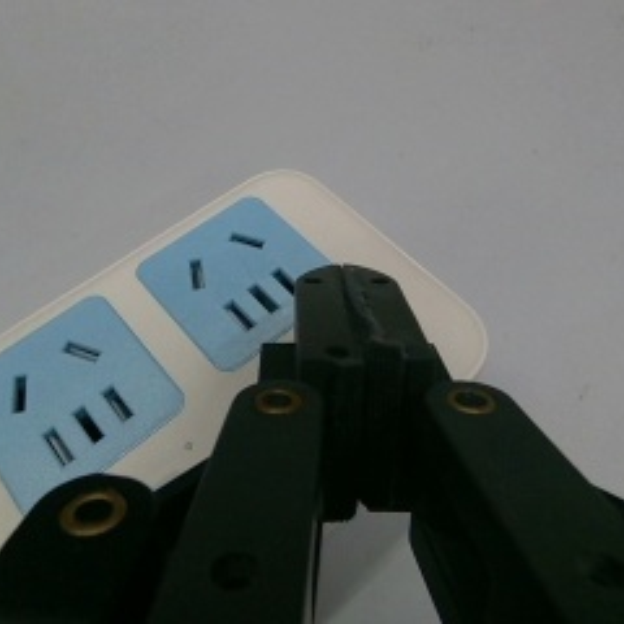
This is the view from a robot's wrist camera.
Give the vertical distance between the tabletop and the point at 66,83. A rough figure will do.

It's 0 cm up.

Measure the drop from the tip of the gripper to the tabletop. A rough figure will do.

I'd estimate 3 cm.

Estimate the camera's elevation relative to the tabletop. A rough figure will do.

The camera is at 13 cm.

